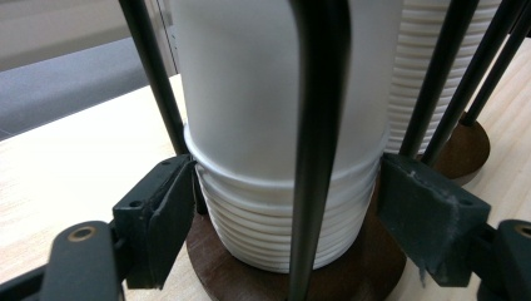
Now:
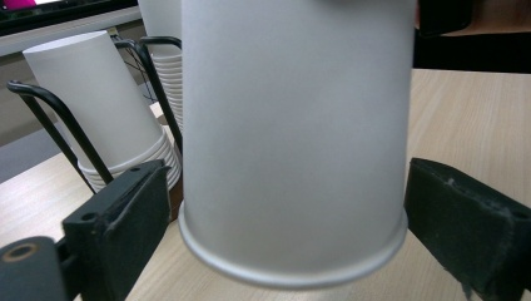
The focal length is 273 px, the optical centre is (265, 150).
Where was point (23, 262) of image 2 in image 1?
on the gripper
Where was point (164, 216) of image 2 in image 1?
on the gripper
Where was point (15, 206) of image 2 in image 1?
[60, 175]
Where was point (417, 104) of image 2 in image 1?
out of view
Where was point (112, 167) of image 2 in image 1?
hidden
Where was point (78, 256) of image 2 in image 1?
on the gripper
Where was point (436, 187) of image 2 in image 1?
on the gripper
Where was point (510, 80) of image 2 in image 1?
out of view
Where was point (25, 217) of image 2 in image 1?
[74, 205]
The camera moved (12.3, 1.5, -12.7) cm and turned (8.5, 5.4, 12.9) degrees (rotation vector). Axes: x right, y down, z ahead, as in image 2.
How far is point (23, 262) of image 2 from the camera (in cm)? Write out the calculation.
In image 1: it moves with the camera, so can't triangulate
Estimated depth: about 6.0 cm
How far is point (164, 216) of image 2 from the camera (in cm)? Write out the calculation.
In image 1: it moves with the camera, so can't triangulate
Estimated depth: about 10.4 cm
